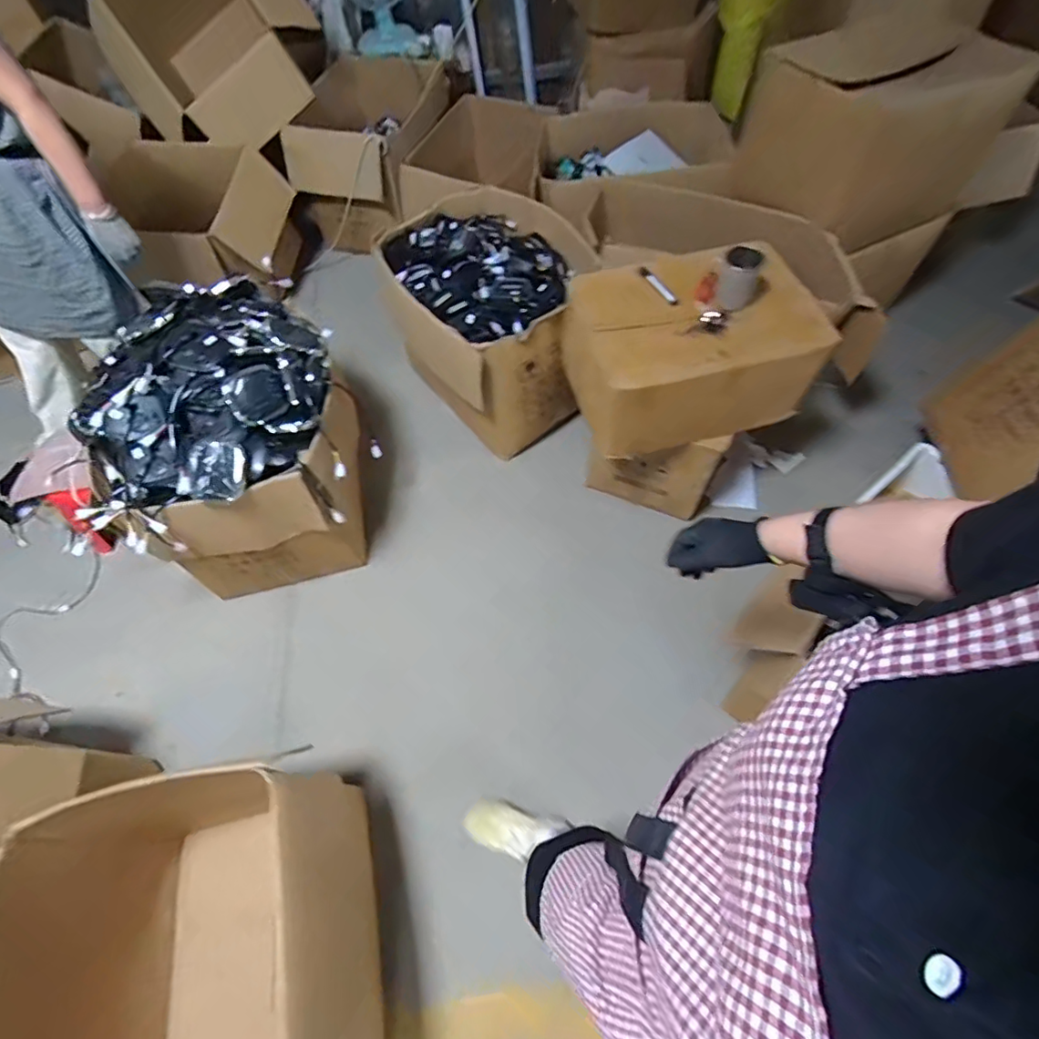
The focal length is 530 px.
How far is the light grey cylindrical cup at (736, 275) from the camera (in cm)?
118.7
